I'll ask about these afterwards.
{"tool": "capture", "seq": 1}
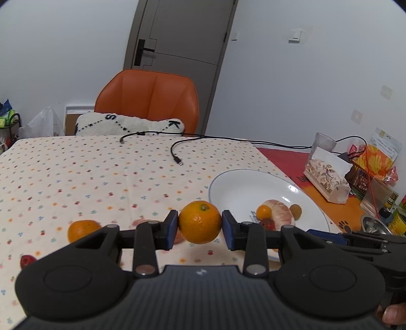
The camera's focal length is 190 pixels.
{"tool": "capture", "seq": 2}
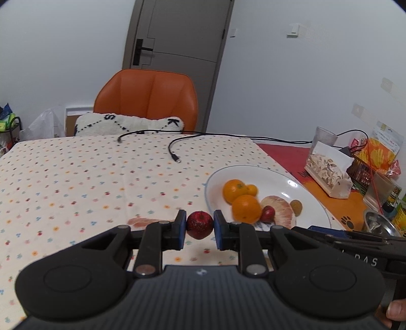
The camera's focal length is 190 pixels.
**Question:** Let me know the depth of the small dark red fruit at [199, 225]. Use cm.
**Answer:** The picture puts the small dark red fruit at [199, 225] at a depth of 13.3 cm.

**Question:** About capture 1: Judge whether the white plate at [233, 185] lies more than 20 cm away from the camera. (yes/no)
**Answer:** Yes

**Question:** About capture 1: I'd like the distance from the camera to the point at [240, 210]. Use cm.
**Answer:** The camera's distance to the point at [240, 210] comes out to 29.8 cm.

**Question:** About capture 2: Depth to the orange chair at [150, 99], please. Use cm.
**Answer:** The z-distance from the camera to the orange chair at [150, 99] is 81.9 cm.

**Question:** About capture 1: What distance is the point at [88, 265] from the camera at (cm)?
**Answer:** Measured from the camera, the point at [88, 265] is 5.4 cm away.

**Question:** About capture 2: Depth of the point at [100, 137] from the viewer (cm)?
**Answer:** The point at [100, 137] sits 42.8 cm from the camera.

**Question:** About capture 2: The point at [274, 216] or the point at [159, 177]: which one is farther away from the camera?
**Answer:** When the point at [274, 216] and the point at [159, 177] are compared by camera distance, the farther is the point at [159, 177].

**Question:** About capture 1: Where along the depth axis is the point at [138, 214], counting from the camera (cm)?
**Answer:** Along the camera's viewing axis, the point at [138, 214] is 24.8 cm out.

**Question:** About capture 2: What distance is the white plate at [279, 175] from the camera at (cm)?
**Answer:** The white plate at [279, 175] has a depth from the camera of 34.3 cm.

